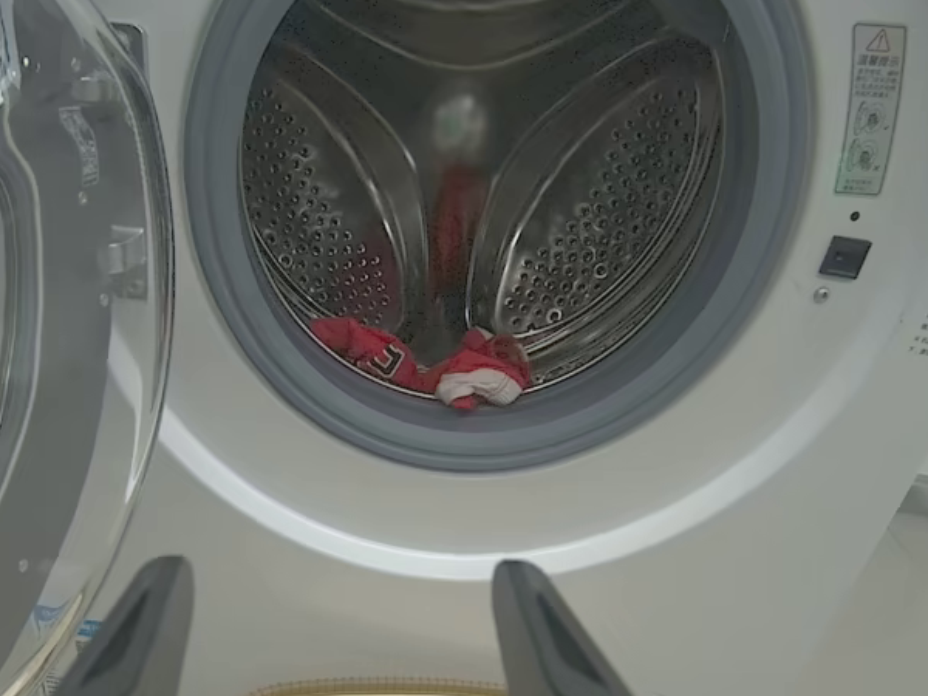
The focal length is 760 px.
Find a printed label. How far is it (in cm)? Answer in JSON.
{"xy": [874, 39], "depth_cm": 33.1}
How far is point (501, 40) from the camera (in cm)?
61.5
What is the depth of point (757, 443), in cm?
43.9
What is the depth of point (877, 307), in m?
0.391
